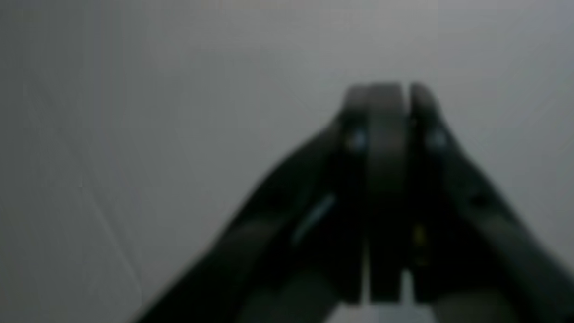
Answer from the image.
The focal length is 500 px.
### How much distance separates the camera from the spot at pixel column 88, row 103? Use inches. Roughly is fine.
8 in

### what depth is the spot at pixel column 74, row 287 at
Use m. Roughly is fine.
0.20 m

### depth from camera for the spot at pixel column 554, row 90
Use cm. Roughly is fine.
15 cm

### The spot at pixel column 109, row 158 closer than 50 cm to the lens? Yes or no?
yes

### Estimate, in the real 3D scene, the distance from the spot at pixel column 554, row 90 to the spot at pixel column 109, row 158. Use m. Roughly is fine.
0.16 m

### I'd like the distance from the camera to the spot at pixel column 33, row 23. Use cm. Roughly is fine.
22 cm

